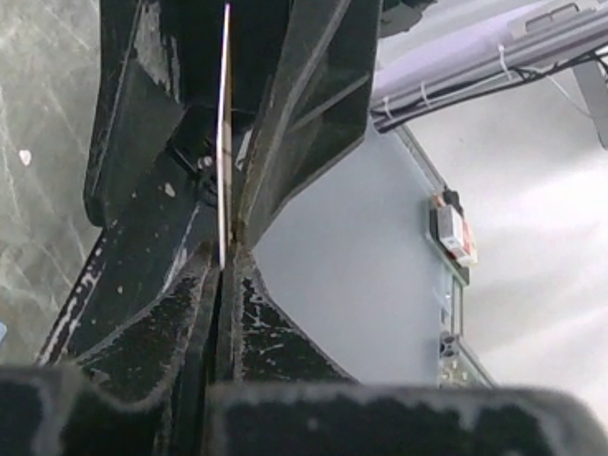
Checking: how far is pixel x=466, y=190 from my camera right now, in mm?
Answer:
approx. 1164 mm
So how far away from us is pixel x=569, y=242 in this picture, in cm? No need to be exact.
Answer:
approx. 120 cm
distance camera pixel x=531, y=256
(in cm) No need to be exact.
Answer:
approx. 123 cm
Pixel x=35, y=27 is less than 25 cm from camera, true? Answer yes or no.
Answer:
no
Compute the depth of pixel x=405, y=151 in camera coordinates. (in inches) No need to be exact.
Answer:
approx. 38 in
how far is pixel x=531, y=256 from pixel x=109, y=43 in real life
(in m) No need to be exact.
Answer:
approx. 1.15 m
